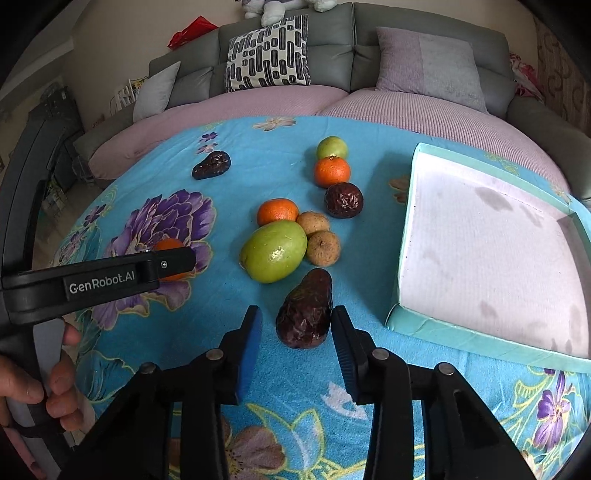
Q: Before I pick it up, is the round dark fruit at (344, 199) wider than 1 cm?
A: Yes.
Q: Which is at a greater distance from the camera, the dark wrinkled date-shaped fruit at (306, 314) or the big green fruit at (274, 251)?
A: The big green fruit.
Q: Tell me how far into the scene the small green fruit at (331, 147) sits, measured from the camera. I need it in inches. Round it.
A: 9 in.
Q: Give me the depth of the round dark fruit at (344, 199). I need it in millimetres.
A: 178 mm.
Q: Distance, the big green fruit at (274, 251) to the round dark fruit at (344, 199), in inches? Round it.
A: 3 in.
